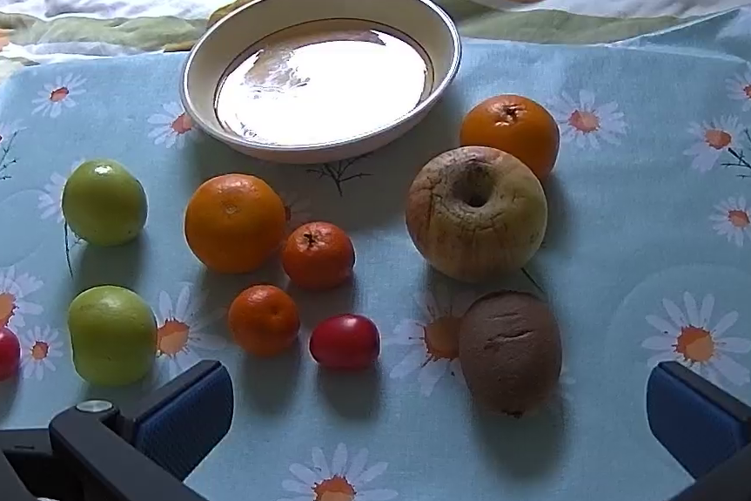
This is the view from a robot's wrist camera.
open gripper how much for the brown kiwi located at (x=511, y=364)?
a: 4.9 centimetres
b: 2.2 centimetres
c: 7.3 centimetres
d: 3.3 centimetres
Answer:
a
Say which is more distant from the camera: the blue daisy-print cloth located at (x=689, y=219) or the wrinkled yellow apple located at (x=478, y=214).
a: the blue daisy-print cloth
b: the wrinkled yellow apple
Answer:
a
